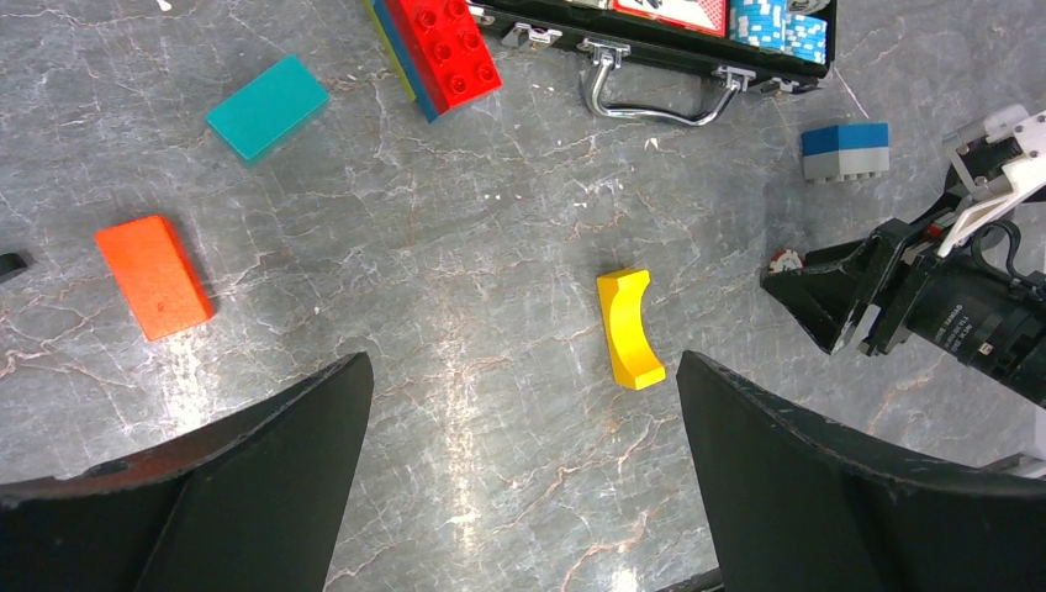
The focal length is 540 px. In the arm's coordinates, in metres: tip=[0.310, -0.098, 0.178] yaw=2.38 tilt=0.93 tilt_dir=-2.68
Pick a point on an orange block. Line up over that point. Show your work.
Orange block: at (143, 252)
Where the gripper would land: (401, 323)
Error right in the image ≈ -0.115 m
Error up in the image ≈ 0.037 m
Image right, in the arm's axes = (cos(yaw), sin(yaw)) = (cos(2.38), sin(2.38)) = (-0.724, 0.690)
Image up, in the arm's axes = (-sin(yaw), cos(yaw)) = (-0.690, -0.724)
Move = error right × image right + error up × image up = -0.115 × (-0.724, 0.690) + 0.037 × (-0.690, -0.724) = (0.058, -0.106) m
Target = tip + move = (0.310, -0.098) + (0.058, -0.106) = (0.368, -0.204) m
Length of the move = √(0.058² + (-0.106)²) = 0.121 m
Lined up to begin with (within 0.02 m)? 0.121 ≥ 0.02, so no
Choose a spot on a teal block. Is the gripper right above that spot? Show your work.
Teal block: at (281, 99)
Where the gripper would land: (401, 323)
Error right in the image ≈ -0.061 m
Error up in the image ≈ 0.109 m
Image right, in the arm's axes = (cos(yaw), sin(yaw)) = (cos(2.38), sin(2.38)) = (-0.724, 0.690)
Image up, in the arm's axes = (-sin(yaw), cos(yaw)) = (-0.690, -0.724)
Move = error right × image right + error up × image up = -0.061 × (-0.724, 0.690) + 0.109 × (-0.690, -0.724) = (-0.031, -0.121) m
Target = tip + move = (0.310, -0.098) + (-0.031, -0.121) = (0.279, -0.219) m
Length of the move = √((-0.031)² + (-0.121)²) = 0.125 m
Lined up (within 0.02 m)? 0.125 ≥ 0.02, so no
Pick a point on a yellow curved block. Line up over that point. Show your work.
Yellow curved block: at (637, 366)
Where the gripper would land: (401, 323)
Error right in the image ≈ 0.151 m
Error up in the image ≈ -0.033 m
Image right, in the arm's axes = (cos(yaw), sin(yaw)) = (cos(2.38), sin(2.38)) = (-0.724, 0.690)
Image up, in the arm's axes = (-sin(yaw), cos(yaw)) = (-0.690, -0.724)
Move = error right × image right + error up × image up = 0.151 × (-0.724, 0.690) + (-0.033) × (-0.690, -0.724) = (-0.087, 0.128) m
Target = tip + move = (0.310, -0.098) + (-0.087, 0.128) = (0.223, 0.030) m
Length of the move = √((-0.087)² + 0.128²) = 0.155 m
Lined up to begin with (within 0.02 m)? 0.155 ≥ 0.02, so no
